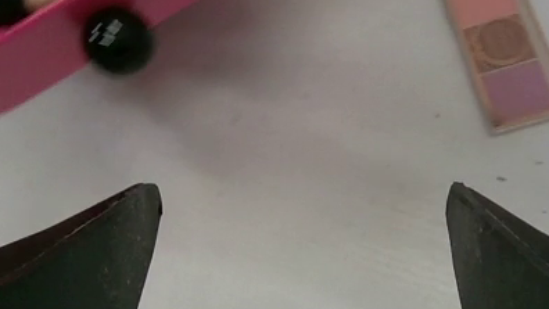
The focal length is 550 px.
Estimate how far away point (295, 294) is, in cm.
30.3
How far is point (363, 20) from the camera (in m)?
0.35
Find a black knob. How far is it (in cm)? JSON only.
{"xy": [117, 38], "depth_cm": 21.7}
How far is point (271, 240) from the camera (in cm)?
31.7
